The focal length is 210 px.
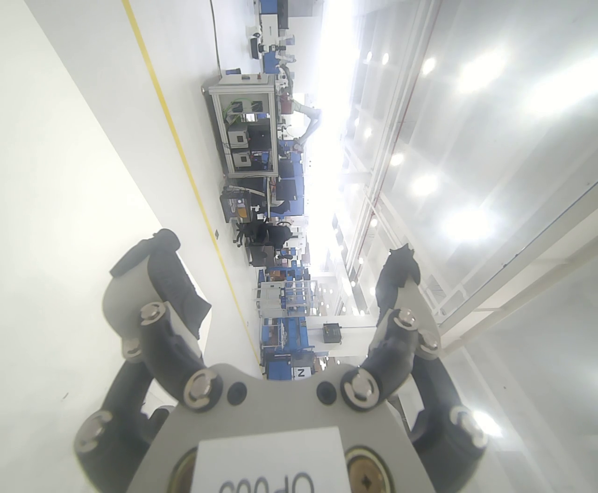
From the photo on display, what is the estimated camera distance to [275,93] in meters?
2.79

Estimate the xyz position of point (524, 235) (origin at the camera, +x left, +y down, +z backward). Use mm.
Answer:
(-3553, -143, -3119)

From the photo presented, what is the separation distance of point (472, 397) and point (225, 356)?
19.117 ft

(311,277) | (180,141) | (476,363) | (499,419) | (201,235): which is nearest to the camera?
(180,141)

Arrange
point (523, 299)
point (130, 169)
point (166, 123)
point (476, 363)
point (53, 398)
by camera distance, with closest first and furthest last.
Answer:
point (53, 398), point (130, 169), point (166, 123), point (523, 299), point (476, 363)

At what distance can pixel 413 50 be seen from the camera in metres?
4.14

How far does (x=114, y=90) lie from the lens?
127.8 cm

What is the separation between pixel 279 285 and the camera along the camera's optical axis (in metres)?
6.50

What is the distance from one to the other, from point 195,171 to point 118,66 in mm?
1067

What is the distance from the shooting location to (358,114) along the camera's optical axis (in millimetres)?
5663

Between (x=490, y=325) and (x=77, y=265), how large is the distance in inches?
243.48

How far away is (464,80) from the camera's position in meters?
3.47

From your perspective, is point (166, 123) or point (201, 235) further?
point (201, 235)

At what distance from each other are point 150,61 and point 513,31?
4.46 m

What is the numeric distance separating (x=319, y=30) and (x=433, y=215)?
191.24 inches

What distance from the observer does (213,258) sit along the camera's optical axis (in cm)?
280.0

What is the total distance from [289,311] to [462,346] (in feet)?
14.76

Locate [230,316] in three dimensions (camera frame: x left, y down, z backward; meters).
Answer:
(0.957, 1.194, -3.464)

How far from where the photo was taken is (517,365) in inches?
154.86

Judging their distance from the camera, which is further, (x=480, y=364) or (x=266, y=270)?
(x=266, y=270)

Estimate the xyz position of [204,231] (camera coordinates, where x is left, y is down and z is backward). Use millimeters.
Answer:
(1009, -167, -2536)

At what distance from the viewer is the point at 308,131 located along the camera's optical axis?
345.6cm

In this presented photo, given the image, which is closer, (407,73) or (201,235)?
(201,235)
